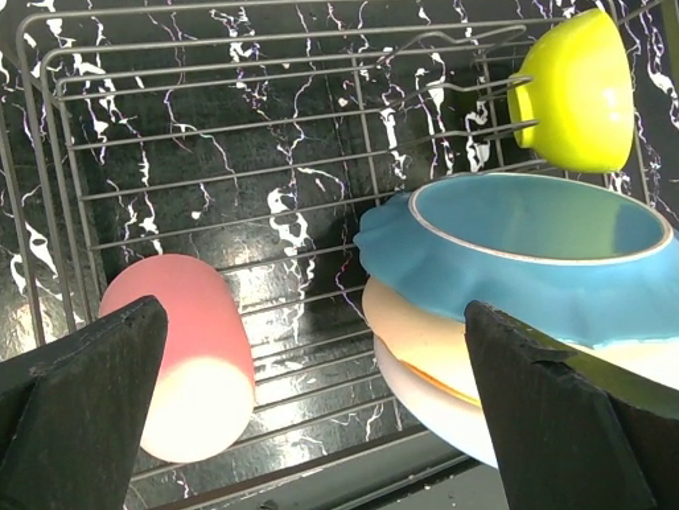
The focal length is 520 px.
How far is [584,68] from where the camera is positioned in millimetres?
316

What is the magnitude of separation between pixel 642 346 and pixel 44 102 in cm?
35.8

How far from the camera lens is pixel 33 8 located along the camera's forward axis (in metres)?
0.312

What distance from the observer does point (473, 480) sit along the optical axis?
0.410m

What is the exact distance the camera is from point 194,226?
343 mm

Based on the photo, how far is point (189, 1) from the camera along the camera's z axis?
0.344m

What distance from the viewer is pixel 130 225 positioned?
329mm

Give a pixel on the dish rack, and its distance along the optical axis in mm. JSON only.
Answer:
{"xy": [32, 188], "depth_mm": 311}

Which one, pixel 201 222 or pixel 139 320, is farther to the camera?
pixel 201 222

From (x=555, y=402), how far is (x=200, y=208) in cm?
28.8

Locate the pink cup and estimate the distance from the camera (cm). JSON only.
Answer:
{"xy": [182, 373], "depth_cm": 20.6}

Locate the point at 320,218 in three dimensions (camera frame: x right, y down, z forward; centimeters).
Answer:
(-1.4, -2.6, 37.3)

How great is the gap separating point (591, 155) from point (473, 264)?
0.148 metres

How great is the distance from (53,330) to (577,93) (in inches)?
14.06

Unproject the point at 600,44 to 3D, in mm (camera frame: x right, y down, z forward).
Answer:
(159, -129, 313)

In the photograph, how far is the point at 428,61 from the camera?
0.405 meters

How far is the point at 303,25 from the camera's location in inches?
14.62

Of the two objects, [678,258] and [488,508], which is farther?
[488,508]

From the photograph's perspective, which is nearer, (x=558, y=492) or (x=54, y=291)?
(x=558, y=492)
